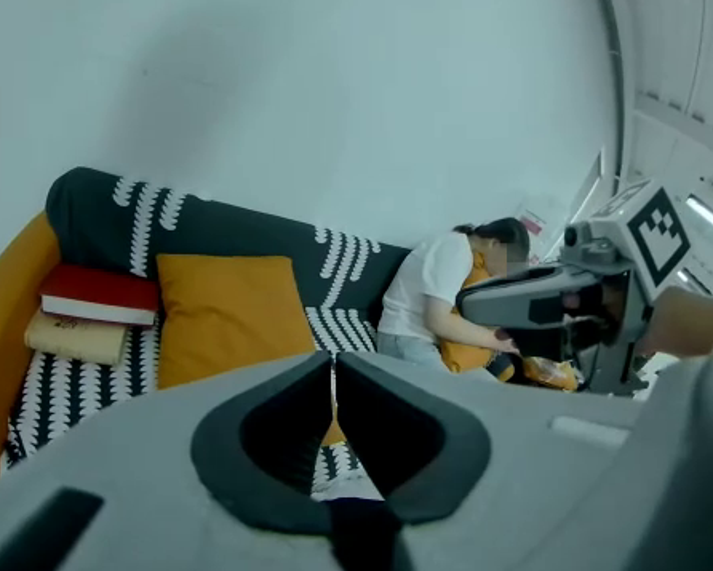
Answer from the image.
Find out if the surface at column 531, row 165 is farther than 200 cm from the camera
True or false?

false

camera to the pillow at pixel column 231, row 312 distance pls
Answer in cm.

49.9 cm

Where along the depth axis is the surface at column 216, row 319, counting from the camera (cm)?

47.6 cm

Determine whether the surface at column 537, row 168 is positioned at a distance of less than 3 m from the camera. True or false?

true

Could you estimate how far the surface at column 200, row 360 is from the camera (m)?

0.425 m

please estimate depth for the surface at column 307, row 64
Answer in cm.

43.5 cm

